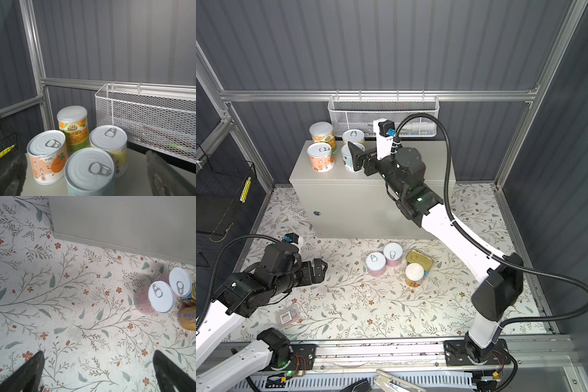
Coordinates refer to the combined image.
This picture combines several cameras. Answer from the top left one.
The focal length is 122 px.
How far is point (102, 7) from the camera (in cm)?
40.2
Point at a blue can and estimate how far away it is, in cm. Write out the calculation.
Location: (89, 174)
Opposite edges: (64, 174), (114, 174)
Size in the image = 114 - 64 = 50 px
Real size ≈ 7.0 cm
Depth = focal length · real size / size in the image = 122 · 7.0 / 50 = 17.1 cm
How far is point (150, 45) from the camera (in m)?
0.347
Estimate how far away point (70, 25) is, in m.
0.496
